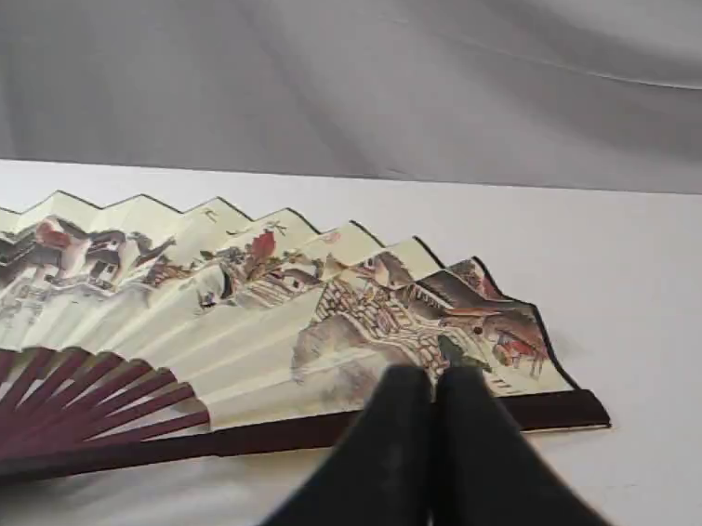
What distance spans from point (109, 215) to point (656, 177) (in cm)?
69.1

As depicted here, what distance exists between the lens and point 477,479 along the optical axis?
0.273 feet

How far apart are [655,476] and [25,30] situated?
2.835ft

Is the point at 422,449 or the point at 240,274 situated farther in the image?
the point at 240,274

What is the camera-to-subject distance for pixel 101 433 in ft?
1.32

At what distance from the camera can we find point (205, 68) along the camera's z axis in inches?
39.11

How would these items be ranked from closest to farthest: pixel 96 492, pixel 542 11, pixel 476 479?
1. pixel 476 479
2. pixel 96 492
3. pixel 542 11

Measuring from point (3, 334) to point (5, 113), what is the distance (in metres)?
0.65

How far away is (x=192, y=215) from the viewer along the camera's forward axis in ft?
2.04

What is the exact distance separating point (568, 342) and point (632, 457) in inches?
3.95

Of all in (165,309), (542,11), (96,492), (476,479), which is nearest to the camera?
(476,479)

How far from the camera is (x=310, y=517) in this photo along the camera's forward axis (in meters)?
0.08

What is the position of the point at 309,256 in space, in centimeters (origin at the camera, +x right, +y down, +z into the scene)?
(-2.8, -0.5, 57.2)

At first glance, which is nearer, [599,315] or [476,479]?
[476,479]

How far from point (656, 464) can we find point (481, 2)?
25.26 inches

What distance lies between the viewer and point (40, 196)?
63.5 centimetres

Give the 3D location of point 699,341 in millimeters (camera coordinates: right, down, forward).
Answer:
(214, 49, 498)

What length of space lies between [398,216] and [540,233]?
109 mm

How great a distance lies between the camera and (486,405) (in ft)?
0.33

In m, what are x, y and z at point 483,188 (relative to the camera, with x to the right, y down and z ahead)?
(0.112, -0.063, 0.693)

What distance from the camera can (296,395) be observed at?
0.44 meters

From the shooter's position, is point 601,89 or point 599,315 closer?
point 599,315

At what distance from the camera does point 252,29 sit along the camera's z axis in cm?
96.0
